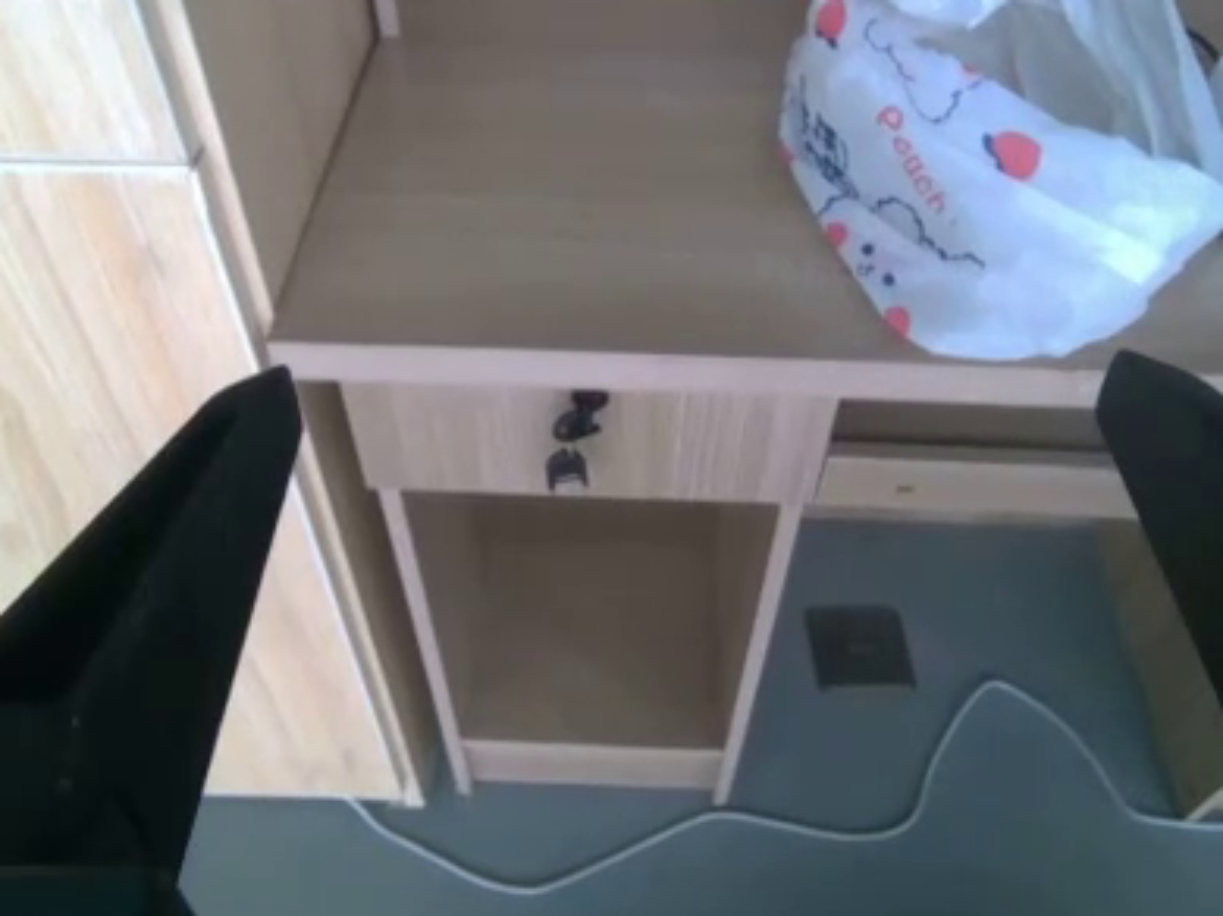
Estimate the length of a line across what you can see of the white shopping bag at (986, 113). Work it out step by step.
Real span ≈ 22.5 cm
Edges: (801, 186), (1184, 37)
Span in pixels = √((1184 - 801)² + (186 - 37)²) = 411 px
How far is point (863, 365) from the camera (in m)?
0.522
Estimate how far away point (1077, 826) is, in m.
0.994
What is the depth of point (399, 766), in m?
0.916
